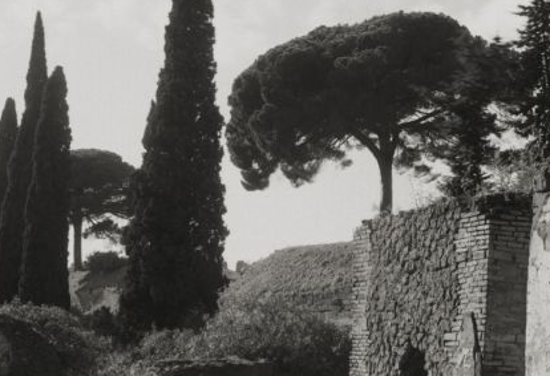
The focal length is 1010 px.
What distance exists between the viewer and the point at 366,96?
101ft

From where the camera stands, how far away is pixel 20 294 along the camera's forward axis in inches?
1227

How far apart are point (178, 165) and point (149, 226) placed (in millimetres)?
1663

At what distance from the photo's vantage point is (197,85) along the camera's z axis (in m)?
25.7

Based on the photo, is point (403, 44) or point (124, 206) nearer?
point (403, 44)

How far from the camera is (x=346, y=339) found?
18625mm

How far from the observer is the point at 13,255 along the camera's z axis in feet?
112

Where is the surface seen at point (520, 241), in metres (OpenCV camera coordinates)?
(2.23, 0.48, 9.04)

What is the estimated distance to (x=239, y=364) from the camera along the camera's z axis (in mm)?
15397

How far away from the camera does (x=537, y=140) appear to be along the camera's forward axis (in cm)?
1621

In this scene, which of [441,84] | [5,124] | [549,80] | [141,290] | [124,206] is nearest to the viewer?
[549,80]

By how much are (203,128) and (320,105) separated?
6.76 m

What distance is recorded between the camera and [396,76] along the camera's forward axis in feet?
102

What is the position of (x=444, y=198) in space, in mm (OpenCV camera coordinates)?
(1711, 106, 10112)

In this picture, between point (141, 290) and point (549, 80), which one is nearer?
point (549, 80)

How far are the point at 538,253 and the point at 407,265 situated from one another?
3.03 metres

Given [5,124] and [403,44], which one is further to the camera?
[5,124]

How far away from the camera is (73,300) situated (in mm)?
45197

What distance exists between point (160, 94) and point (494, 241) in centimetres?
1752

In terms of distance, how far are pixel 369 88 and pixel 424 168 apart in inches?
117

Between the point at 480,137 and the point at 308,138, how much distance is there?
13277 millimetres

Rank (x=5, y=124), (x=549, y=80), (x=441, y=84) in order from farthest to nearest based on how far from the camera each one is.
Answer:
1. (x=5, y=124)
2. (x=441, y=84)
3. (x=549, y=80)

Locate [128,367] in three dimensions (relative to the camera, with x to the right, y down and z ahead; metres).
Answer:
(-2.96, 3.62, 20.49)
